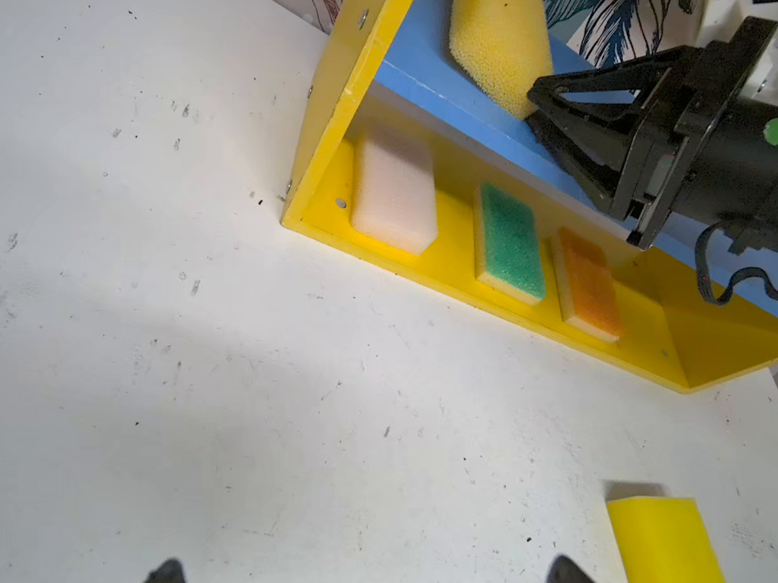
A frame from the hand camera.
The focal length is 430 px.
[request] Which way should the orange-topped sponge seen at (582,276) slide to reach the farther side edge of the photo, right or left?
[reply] left
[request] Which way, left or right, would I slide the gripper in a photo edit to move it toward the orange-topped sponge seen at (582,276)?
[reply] right
